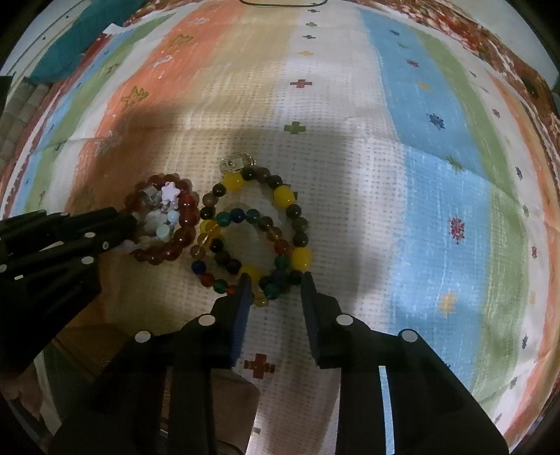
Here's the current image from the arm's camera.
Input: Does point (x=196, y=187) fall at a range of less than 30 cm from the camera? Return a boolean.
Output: True
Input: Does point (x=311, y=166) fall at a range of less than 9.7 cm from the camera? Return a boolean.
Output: False
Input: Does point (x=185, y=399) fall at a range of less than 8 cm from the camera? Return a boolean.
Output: True
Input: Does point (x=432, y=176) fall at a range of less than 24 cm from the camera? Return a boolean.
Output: True
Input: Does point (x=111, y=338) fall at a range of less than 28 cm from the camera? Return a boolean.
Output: True
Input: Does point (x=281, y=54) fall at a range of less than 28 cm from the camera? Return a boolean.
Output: True
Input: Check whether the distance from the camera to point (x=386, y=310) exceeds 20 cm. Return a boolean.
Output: False
